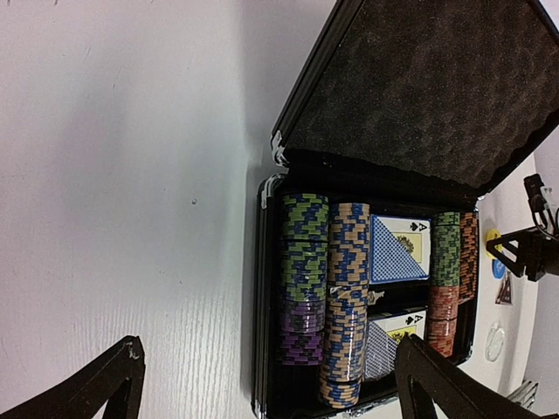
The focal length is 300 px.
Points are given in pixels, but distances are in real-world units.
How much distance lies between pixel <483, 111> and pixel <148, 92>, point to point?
Approximately 30.1cm

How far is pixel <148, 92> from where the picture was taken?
Approximately 22.8cm

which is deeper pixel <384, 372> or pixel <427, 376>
Pixel <384, 372>

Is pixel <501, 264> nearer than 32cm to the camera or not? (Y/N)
N

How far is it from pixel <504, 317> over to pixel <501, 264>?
Approximately 10.9cm

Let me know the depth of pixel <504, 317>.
Approximately 40.5cm

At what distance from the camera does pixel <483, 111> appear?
Approximately 21.7cm

